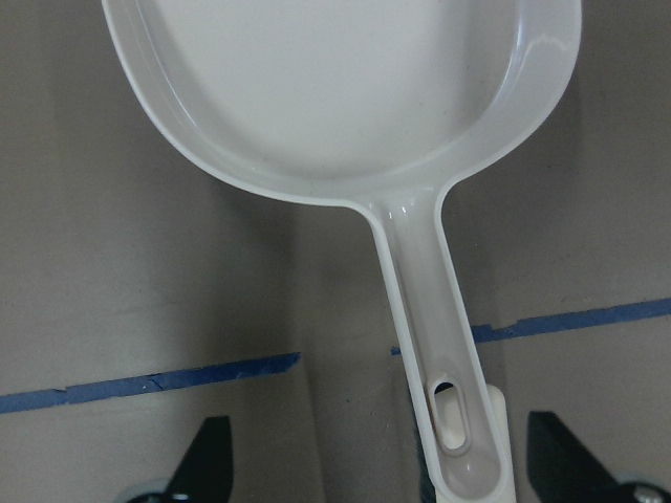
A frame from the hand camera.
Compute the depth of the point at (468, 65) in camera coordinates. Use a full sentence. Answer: The distance between the lens and the point at (468, 65) is 274 mm.
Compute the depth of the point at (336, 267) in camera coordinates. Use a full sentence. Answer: The distance between the lens and the point at (336, 267) is 276 mm.
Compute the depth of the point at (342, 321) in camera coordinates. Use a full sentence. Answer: The distance between the lens and the point at (342, 321) is 278 mm.
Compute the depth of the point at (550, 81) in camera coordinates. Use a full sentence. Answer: The distance between the lens and the point at (550, 81) is 236 mm.
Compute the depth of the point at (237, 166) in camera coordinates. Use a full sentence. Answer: The distance between the lens and the point at (237, 166) is 256 mm.
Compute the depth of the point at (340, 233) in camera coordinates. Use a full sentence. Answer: The distance between the lens and the point at (340, 233) is 275 mm.
